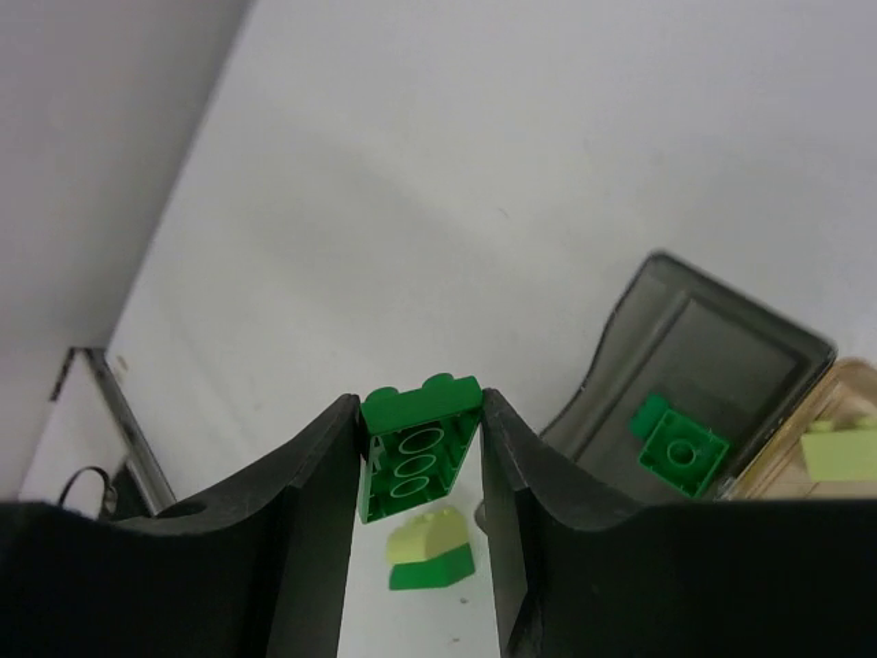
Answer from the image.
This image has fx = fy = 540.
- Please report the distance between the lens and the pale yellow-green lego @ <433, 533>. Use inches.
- approximately 12.9 inches
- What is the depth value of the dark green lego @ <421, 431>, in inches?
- approximately 5.6 inches
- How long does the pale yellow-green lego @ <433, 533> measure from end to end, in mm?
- approximately 52 millimetres
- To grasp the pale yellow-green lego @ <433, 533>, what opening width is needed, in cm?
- approximately 2.9 centimetres
